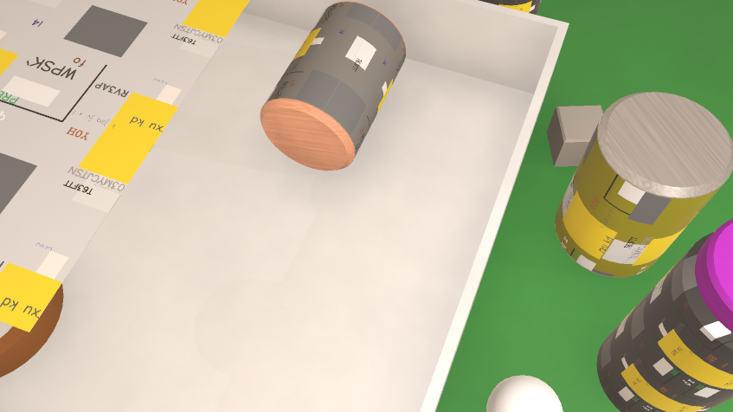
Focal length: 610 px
1. The cube at (571, 132) vs the ball at (524, 403), which is nearer the lens? Reply in plain English.
Of the cube at (571, 132) and the ball at (524, 403), the one in front from the camera's view is the ball.
2. Is pixel (680, 142) more remote from the camera than pixel (542, 5)?
no
3. Pixel (650, 243) is how far from the camera, in inches? Reply in plain English.
Pixel (650, 243) has a depth from the camera of 14.5 inches.
4. Find the depth of pixel (281, 131). In inches, please. Reply in plain English.
Seen from the camera, pixel (281, 131) lies at a depth of 17.1 inches.
5. How far away from the viewer does the can at (642, 182) sit, in inches? Reply in plain English.
Measured from the camera, the can at (642, 182) is 12.8 inches away.
6. How far off is pixel (556, 14) from whoever took this picture, in inches? Reply in plain English.
The distance from the camera to pixel (556, 14) is 21.6 inches.
7. Tell me if pixel (209, 73) is beyond 50 inches from the camera.
no
